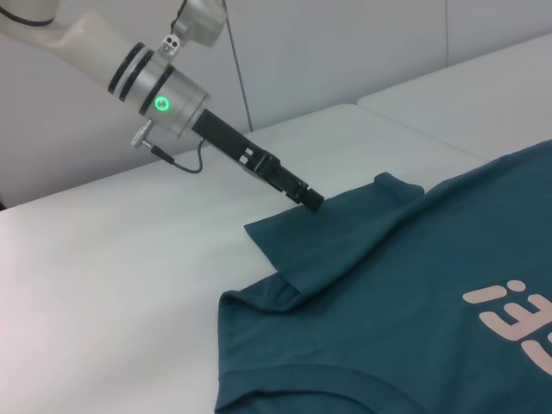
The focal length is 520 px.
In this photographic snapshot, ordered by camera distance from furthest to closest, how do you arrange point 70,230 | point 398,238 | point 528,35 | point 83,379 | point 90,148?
1. point 528,35
2. point 90,148
3. point 70,230
4. point 398,238
5. point 83,379

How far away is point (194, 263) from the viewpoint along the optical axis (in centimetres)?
54.6

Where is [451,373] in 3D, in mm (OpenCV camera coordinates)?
(116, 112, 358)

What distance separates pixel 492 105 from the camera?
758 mm

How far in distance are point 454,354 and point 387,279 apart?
9.8 cm

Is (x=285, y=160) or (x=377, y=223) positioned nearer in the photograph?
(x=377, y=223)

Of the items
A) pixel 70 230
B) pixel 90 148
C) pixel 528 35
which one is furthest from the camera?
pixel 528 35

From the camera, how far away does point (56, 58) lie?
2.397 feet

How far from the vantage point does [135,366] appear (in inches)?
16.85

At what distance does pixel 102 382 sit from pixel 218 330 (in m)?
0.099

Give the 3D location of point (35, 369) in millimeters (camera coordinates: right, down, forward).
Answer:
(-208, 137, 447)

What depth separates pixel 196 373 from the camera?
1.343 feet

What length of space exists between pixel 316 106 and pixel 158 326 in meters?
0.548

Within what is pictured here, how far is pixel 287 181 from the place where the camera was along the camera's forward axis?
1.774 ft

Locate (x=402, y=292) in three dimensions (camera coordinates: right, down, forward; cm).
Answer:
(10.1, 7.0, 43.8)

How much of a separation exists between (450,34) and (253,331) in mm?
735

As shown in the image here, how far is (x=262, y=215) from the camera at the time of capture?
61.0 cm

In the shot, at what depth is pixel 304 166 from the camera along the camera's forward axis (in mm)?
705

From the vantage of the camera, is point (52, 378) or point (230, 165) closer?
point (52, 378)

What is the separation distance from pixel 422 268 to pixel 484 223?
3.45 inches

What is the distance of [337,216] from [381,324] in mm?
181

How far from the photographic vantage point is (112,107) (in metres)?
0.785
